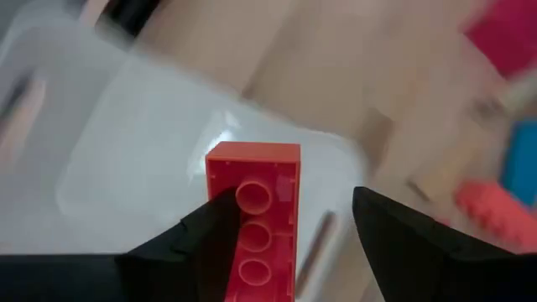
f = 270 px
Give the horizontal offset in the image from the fingertips to the red block at (487, 202). I need it in cm. Right: 16.5 centimeters.
Question for the scene: gripper goes 4.7 centimeters ahead in its facing direction — is the red block at (487, 202) still beyond it? True or false? True.
